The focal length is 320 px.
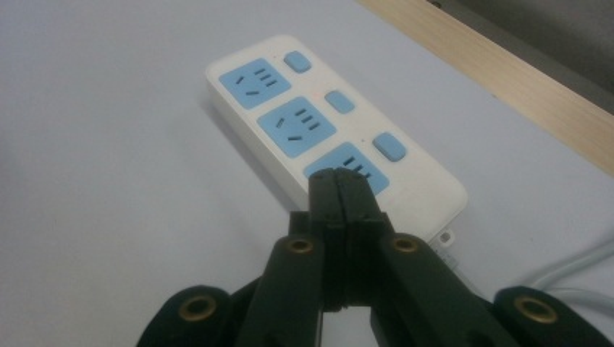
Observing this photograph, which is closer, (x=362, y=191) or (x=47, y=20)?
(x=362, y=191)

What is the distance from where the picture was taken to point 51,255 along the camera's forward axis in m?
0.17

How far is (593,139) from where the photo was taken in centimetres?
26.4

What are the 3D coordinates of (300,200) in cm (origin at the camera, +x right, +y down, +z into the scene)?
(-0.3, 1.5, 17.8)

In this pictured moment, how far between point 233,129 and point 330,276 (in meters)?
0.15

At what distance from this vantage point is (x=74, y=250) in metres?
0.17

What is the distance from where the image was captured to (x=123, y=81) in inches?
8.98

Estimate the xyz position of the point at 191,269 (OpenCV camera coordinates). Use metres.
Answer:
(-0.062, 0.052, 0.169)

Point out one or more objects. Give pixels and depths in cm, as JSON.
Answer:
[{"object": "power strip", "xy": [290, 123], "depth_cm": 18.4}]

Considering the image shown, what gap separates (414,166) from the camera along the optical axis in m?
0.17

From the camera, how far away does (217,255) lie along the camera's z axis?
17.4cm

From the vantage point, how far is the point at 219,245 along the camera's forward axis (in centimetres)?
17.6

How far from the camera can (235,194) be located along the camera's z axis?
19.2 cm

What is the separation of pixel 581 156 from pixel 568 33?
1.53 metres

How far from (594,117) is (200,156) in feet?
1.11

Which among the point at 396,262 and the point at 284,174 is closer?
the point at 396,262

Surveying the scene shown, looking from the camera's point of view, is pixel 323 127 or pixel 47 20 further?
pixel 47 20

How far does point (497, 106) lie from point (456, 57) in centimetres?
8.6
